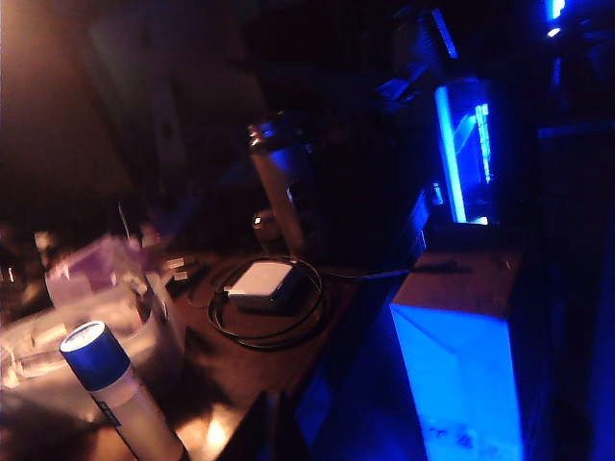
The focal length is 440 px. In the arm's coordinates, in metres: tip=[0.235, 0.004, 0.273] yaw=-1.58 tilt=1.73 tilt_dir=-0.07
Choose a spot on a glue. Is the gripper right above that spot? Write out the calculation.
Glue: at (119, 390)
Spot straight below the gripper: below the image
Offset right in the image ≈ -0.198 m
Offset up in the image ≈ 0.201 m
Image right, in the arm's axes = (cos(yaw), sin(yaw)) = (cos(-1.58), sin(-1.58)) = (-0.009, -1.000)
Image up, in the arm's axes = (-sin(yaw), cos(yaw)) = (1.000, -0.009)
Move = offset right × image right + offset up × image up = -0.198 × (-0.009, -1.000) + 0.201 × (1.000, -0.009) = (0.203, 0.196) m
Target = tip + move = (0.235, 0.004) + (0.203, 0.196) = (0.438, 0.200) m
Length of the move = √(0.203² + 0.196²) = 0.282 m
Lined up (within 0.02 m)? 0.282 ≥ 0.02, so no
